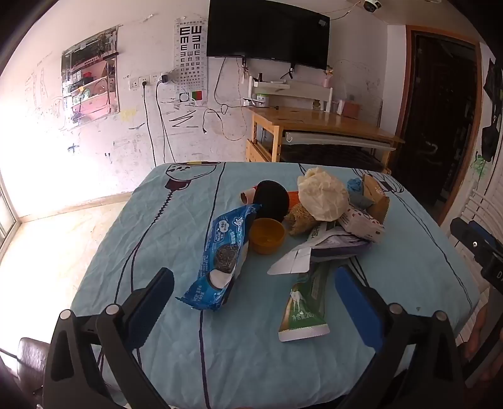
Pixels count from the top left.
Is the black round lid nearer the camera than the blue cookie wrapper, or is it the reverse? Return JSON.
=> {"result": "blue cookie wrapper"}
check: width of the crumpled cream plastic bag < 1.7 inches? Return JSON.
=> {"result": false}
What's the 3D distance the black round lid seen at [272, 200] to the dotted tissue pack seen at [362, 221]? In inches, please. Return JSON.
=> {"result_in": 4.3}
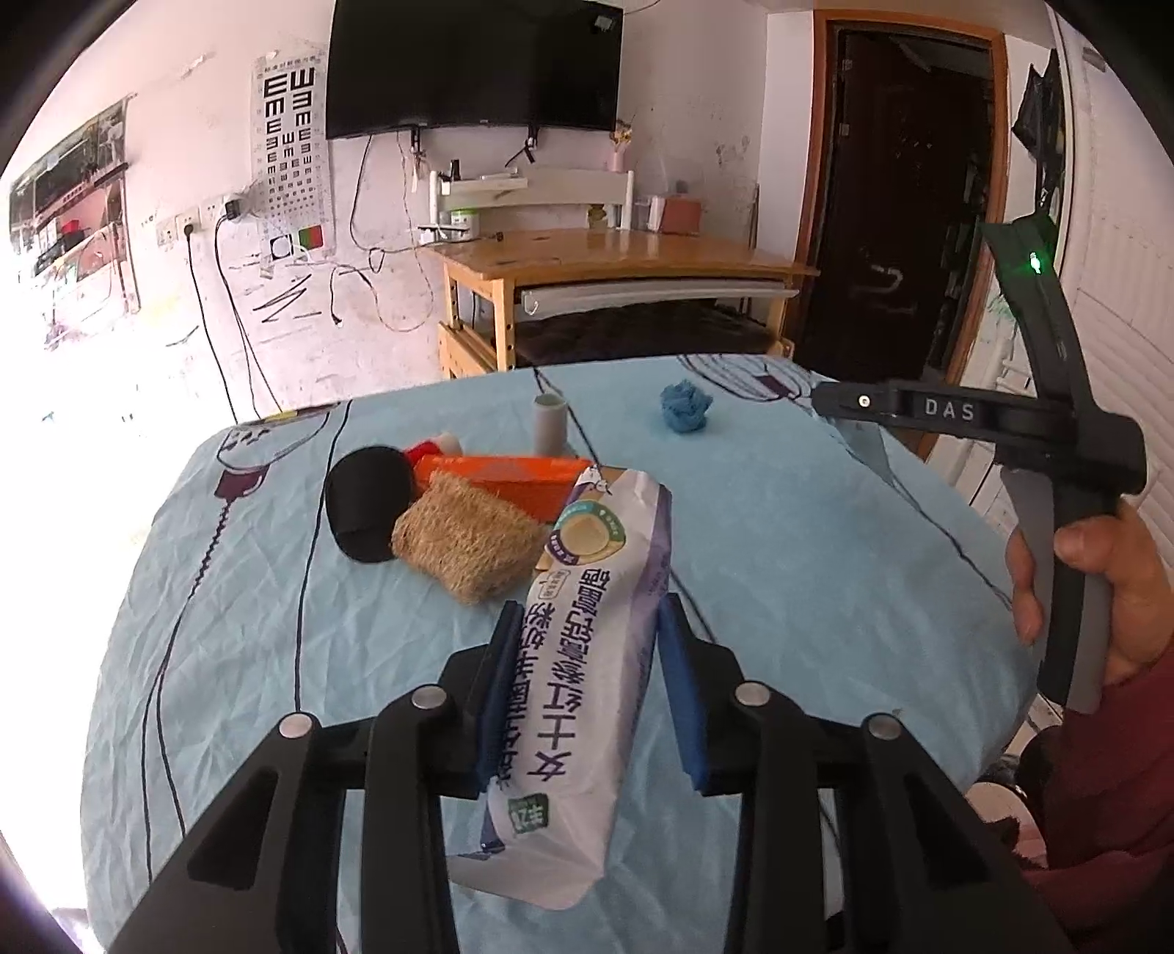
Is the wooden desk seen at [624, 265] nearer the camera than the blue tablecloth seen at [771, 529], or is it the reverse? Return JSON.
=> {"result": "blue tablecloth"}
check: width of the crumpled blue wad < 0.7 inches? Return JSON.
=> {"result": false}
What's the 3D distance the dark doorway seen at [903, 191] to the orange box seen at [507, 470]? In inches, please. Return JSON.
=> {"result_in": 94.5}
